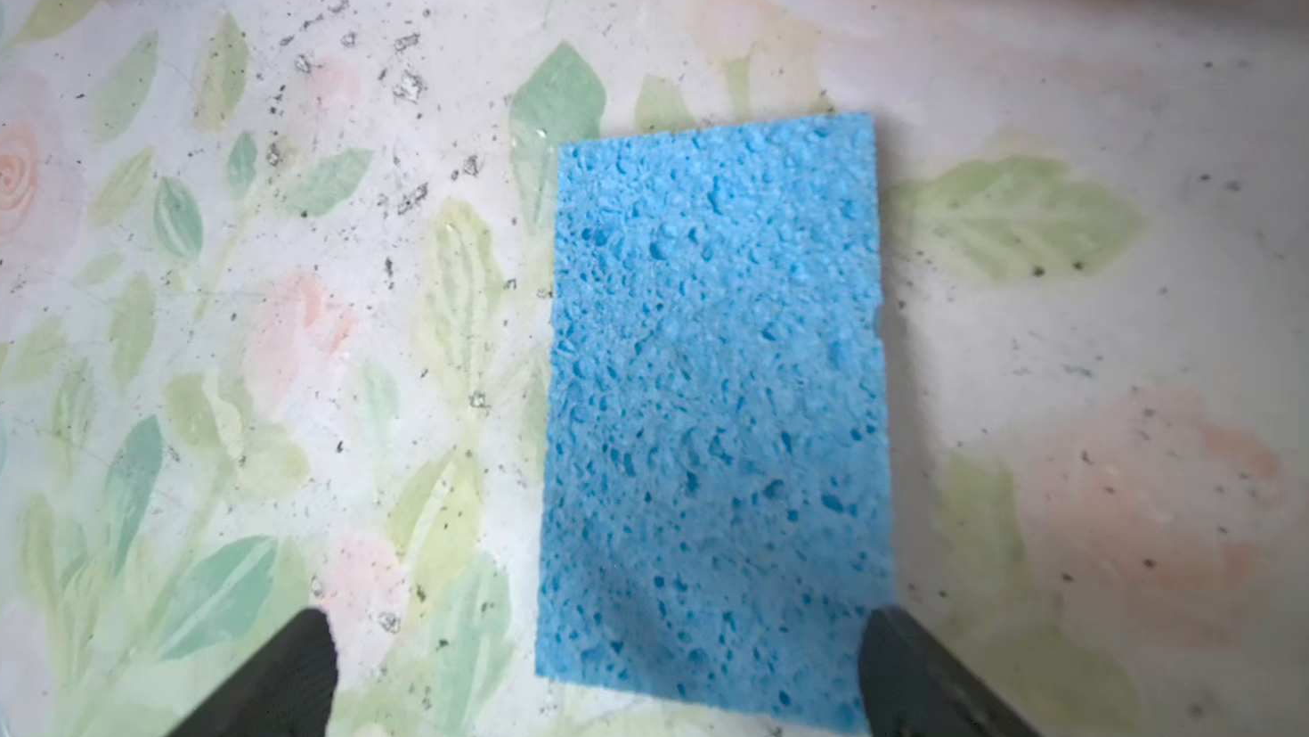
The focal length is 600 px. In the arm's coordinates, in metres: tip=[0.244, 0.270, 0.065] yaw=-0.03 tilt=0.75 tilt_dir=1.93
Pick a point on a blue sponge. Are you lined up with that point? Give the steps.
Blue sponge: pixel (718, 501)
Spot straight below the gripper: (652, 586)
Error right in the picture: about 0.015 m
Error up in the picture: about 0.016 m
Picture right, in the arm's axes = (cos(yaw), sin(yaw)) = (cos(-0.03), sin(-0.03)) = (1.000, -0.030)
Picture up, in the arm's axes = (-sin(yaw), cos(yaw)) = (0.030, 1.000)
Move = error right * picture right + error up * picture up = 0.015 * (1.000, -0.030) + 0.016 * (0.030, 1.000) = (0.015, 0.016) m
New position = tip + move = (0.244, 0.270) + (0.015, 0.016) = (0.259, 0.286) m
Length of the move = sqrt(0.015^2 + 0.016^2) = 0.022 m
Lined up (within 0.02 m)? 0.022 >= 0.02, so no
